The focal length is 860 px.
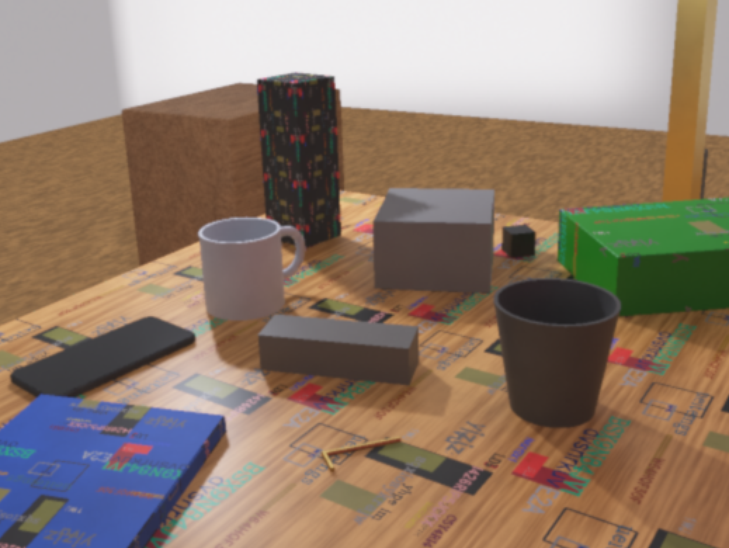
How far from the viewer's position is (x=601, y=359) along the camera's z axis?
2.111 ft

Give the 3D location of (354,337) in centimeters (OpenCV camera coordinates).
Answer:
(-0.9, 5.4, 73.4)

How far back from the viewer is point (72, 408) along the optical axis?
26.44 inches

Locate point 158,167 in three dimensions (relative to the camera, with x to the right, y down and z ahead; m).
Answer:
(-0.627, -0.321, 2.559)

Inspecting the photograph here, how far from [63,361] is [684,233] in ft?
1.996

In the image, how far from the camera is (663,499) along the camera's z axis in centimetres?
58.0

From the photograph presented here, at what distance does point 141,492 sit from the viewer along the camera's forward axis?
22.36 inches

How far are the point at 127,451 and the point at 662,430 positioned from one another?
38.9cm

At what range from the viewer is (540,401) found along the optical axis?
654 millimetres

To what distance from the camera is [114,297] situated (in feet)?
3.020

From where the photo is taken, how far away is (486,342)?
799 millimetres

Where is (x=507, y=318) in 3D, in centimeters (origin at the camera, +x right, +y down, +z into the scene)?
(10.4, 3.2, 64.0)

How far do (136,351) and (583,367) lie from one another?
389mm

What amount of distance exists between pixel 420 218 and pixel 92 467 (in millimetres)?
436

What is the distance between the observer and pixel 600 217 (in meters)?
0.934

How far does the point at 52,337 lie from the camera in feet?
2.713
